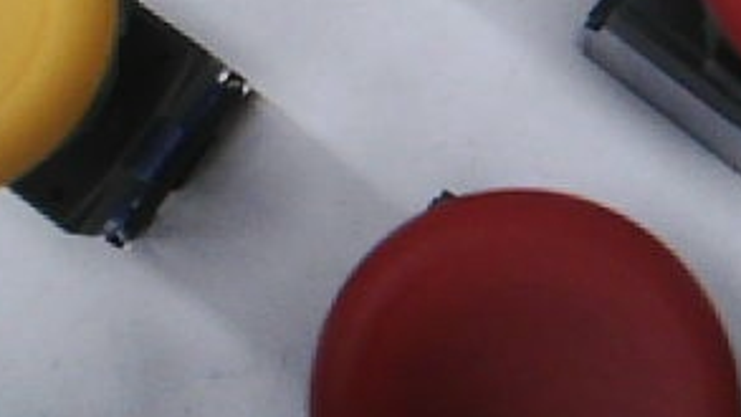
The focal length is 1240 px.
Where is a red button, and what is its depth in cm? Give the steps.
Pixel: (527, 415)
Edges: (312, 411), (739, 411)
Size in pixels = 739 - 312 = 427 px
Physical size ≈ 3.7 cm
Distance from the camera = focal length * physical size / size in pixels = 1240 * 3.7 / 427 = 10.7 cm
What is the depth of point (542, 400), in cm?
10.8
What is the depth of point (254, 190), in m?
0.187
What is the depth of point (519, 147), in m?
0.187
